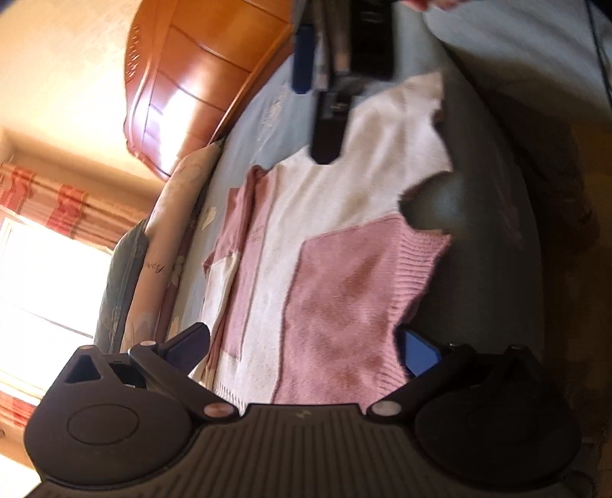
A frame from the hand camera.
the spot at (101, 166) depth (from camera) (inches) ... 74.1
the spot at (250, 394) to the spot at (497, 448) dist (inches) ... 11.0
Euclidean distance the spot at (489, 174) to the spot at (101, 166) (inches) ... 103.3
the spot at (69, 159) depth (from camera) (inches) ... 70.8
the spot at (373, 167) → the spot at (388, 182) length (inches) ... 1.1
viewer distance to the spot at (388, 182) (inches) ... 8.3
